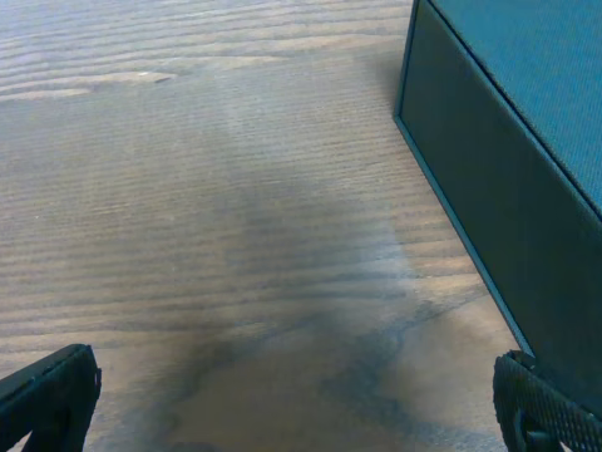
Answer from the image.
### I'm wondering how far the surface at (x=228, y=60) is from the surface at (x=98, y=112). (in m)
~0.093m

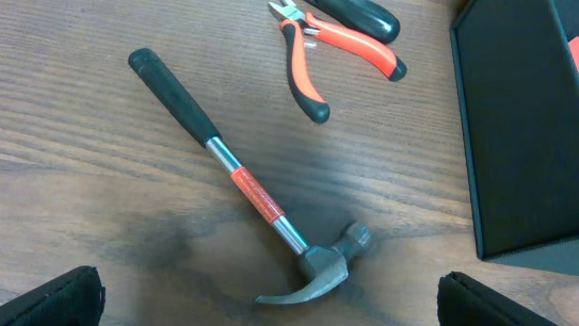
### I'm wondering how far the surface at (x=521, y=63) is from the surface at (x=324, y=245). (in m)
~0.140m

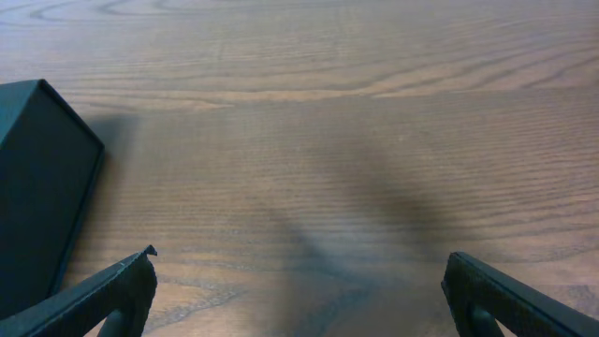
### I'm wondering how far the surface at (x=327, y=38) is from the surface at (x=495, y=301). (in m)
~0.347m

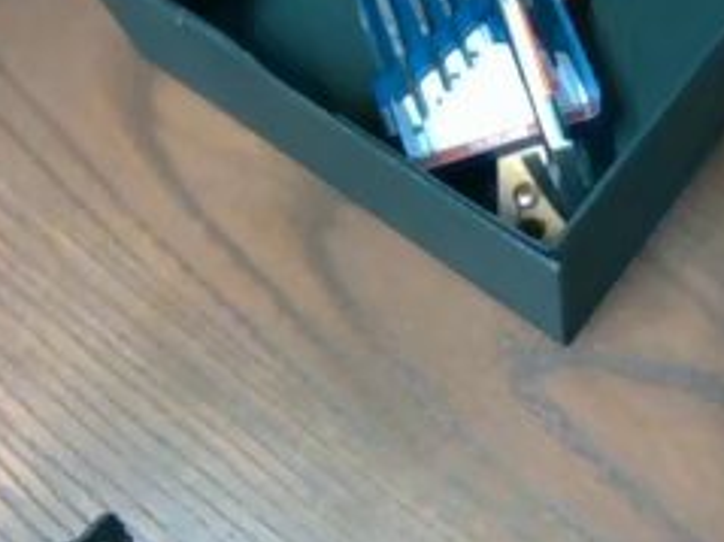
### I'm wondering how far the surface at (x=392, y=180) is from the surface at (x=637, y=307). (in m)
~0.101m

